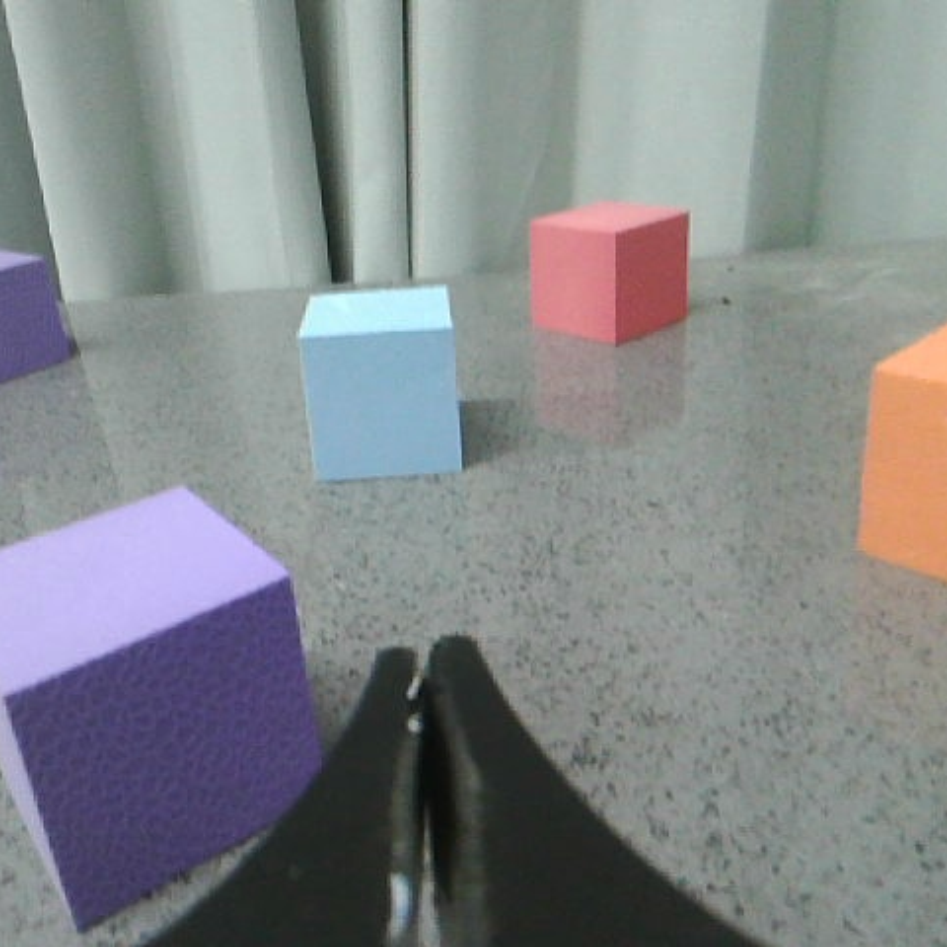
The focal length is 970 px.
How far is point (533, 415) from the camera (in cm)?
43.9
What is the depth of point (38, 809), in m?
0.191
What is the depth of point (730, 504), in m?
0.347
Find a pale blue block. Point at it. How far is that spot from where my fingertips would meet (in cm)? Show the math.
Where the fingertips would meet: at (443, 717), depth ≈ 11.7 cm
Pale blue block: at (377, 346), depth ≈ 37.1 cm
Forward = object depth - fingertip depth = 37.1 - 11.7 = 25.4 cm
Right of the fingertips ≈ -1.8 cm
Down from the fingertips ≈ -7.2 cm
Straight-line distance = √(forward² + right² + down²) = √(25.4² + (-1.8)² + (-7.2)²) = 26.5 cm
